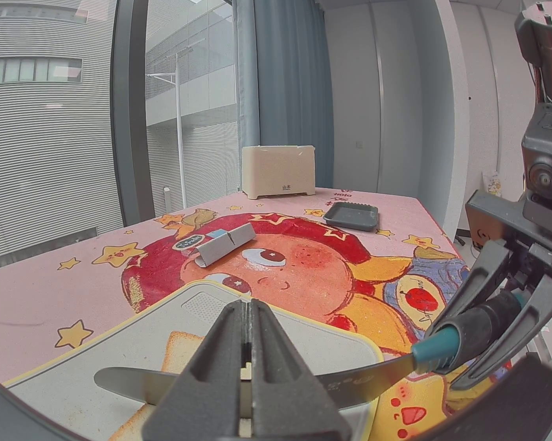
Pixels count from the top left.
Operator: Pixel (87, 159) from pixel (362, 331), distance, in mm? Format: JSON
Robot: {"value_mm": 887}
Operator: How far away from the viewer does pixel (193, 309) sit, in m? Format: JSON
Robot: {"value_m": 0.180}
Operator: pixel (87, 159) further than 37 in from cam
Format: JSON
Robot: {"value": false}
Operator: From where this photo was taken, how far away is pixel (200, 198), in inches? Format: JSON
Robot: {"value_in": 42.3}
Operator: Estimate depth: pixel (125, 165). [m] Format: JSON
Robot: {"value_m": 0.591}
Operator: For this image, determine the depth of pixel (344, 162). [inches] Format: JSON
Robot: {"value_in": 103.8}
